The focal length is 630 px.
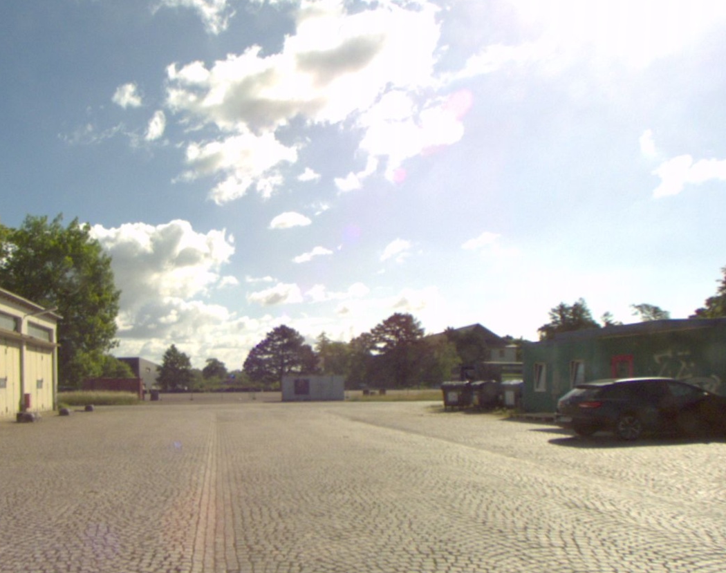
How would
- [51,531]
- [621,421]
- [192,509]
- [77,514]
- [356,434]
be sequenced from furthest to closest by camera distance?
[356,434] > [621,421] > [192,509] > [77,514] > [51,531]

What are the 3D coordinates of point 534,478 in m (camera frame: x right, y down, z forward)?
(2.76, 3.30, 11.25)

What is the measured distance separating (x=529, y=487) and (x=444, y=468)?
2.07m

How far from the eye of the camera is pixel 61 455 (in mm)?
12442

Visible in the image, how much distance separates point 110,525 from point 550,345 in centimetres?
2277

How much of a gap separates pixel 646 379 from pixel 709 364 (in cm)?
238

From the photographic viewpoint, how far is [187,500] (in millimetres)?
8363

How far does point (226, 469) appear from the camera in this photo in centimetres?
1143

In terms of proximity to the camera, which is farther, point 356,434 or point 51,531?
point 356,434

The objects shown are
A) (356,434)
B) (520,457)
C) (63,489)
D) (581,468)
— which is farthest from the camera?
(356,434)

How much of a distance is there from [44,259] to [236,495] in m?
35.1

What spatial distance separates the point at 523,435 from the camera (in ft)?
61.8

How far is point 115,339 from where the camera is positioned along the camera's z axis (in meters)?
41.9

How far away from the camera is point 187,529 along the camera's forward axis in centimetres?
660

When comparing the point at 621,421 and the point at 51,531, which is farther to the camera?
the point at 621,421

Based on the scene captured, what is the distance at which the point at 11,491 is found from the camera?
8.15m

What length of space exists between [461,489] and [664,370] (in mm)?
13756

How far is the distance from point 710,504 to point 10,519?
9174 millimetres

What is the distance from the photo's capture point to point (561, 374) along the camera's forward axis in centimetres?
2626

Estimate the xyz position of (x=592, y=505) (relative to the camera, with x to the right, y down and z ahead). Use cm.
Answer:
(288, 290, 880)

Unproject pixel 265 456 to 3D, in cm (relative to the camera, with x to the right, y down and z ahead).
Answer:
(-218, 367, 1326)

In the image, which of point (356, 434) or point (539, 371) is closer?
point (356, 434)

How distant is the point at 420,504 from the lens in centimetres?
823
